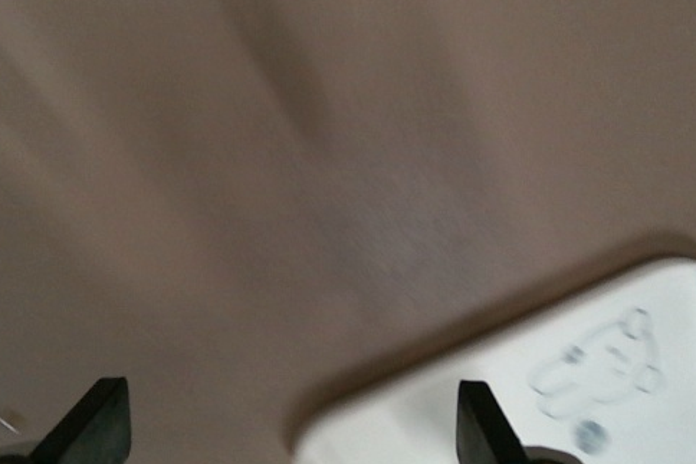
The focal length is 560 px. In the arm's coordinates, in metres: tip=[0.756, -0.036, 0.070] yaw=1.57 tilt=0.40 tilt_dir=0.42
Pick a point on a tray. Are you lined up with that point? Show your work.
Tray: at (583, 413)
Spot straight below the gripper: (272, 279)
Offset right in the image ~ 0.157 m
Offset up in the image ~ -0.103 m
Image right, in the arm's axes = (cos(yaw), sin(yaw)) = (cos(1.57), sin(1.57)) = (0.001, 1.000)
Image up, in the arm's axes = (-sin(yaw), cos(yaw)) = (-1.000, 0.001)
Move = offset right * image right + offset up * image up = 0.157 * (0.001, 1.000) + (-0.103) * (-1.000, 0.001) = (0.103, 0.157) m
Goal = tip + move = (0.756, -0.036) + (0.103, 0.157) = (0.859, 0.121) m
Length of the move = sqrt(0.103**2 + 0.157**2) = 0.188 m
Lined up (within 0.02 m)? 0.188 >= 0.02, so no
